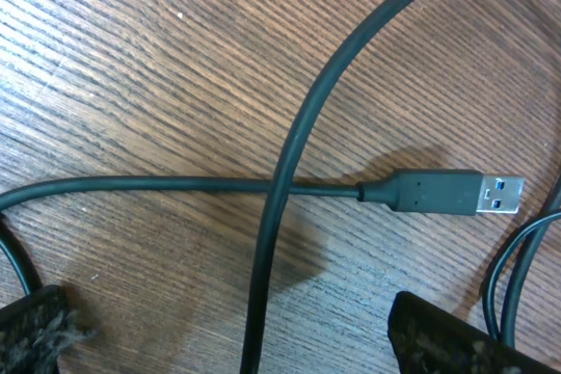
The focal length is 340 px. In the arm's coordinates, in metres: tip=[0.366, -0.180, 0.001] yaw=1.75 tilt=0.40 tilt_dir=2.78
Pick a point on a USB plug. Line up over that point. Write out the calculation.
USB plug: pixel (463, 192)
Spot straight below the gripper: (220, 287)
Offset right in the picture ≈ 0.076 m
Offset up in the picture ≈ 0.032 m
Picture right, in the arm's axes = (cos(yaw), sin(yaw)) = (cos(1.75), sin(1.75)) = (-0.178, 0.984)
Picture up, in the arm's axes = (-sin(yaw), cos(yaw)) = (-0.984, -0.178)
Move = offset right × picture right + offset up × picture up = 0.076 × (-0.178, 0.984) + 0.032 × (-0.984, -0.178) = (-0.045, 0.069) m
Target = tip + move = (0.366, -0.180) + (-0.045, 0.069) = (0.321, -0.111) m
Distance to move = √((-0.045)² + 0.069²) = 0.082 m
Lined up before moving (within 0.02 m)? 0.082 ≥ 0.02, so no
